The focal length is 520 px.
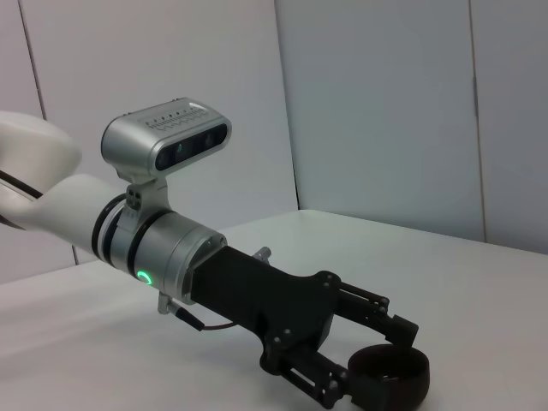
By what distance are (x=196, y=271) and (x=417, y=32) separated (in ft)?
1.586

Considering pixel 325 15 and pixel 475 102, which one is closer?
pixel 475 102

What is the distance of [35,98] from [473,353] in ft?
2.122

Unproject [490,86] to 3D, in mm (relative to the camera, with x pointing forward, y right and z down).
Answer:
(607, 244, -139)

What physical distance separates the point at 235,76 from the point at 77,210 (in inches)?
21.72

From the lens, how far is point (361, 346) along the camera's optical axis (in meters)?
0.423

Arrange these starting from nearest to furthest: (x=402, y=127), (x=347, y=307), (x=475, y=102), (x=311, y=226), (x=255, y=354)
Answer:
(x=347, y=307) → (x=255, y=354) → (x=475, y=102) → (x=402, y=127) → (x=311, y=226)

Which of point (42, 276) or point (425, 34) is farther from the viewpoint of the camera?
point (42, 276)

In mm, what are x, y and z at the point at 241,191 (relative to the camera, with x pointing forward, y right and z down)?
(913, -68, -27)

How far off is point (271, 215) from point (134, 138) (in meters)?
0.636

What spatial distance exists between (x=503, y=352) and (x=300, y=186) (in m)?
0.616

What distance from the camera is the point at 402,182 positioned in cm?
76.3

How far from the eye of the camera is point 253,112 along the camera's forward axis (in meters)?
0.904

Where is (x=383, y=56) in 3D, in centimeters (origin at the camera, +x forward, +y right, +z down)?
(73.4, 14.6, -21.1)

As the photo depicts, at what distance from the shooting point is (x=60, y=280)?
724 mm

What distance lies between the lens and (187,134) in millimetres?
334

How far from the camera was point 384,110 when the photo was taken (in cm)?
75.7

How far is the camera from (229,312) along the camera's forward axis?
338 millimetres

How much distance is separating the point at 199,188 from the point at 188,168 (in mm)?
41

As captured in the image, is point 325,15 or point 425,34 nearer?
point 425,34

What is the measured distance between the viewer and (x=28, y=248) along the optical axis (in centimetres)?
76.2

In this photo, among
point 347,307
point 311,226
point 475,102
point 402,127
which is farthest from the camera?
point 311,226

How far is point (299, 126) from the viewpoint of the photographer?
0.933 m
